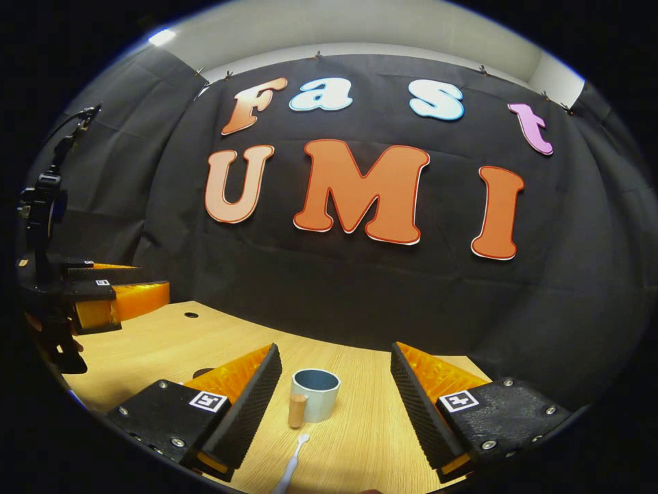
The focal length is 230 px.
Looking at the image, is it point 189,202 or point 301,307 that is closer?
point 301,307

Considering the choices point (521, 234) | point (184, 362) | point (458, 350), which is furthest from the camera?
point (458, 350)

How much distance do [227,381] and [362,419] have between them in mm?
323

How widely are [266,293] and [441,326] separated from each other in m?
0.55

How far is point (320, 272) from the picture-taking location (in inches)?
24.21

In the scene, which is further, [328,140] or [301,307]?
[301,307]

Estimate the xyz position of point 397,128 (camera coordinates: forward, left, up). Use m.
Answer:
(0.529, -0.195, 0.389)

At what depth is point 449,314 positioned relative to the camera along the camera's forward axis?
53.3 cm

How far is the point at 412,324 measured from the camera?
22.11 inches

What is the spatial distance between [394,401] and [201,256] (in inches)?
30.79

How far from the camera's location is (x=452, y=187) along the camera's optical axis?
0.51 m

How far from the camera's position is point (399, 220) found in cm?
54.4

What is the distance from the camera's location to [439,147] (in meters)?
0.51

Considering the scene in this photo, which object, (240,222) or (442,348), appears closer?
(442,348)

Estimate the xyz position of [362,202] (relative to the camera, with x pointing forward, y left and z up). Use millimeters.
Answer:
(561, -88, 133)

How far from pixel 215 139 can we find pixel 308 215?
0.55 meters

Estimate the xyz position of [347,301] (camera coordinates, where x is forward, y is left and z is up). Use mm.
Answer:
(602, -51, -173)

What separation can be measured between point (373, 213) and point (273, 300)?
0.42 m

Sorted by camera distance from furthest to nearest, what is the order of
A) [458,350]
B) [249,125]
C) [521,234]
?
[249,125] → [458,350] → [521,234]

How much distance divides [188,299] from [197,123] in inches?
32.43

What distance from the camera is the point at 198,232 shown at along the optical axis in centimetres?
72.2

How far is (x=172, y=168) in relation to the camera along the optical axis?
0.66m

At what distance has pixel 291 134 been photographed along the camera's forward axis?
0.60m
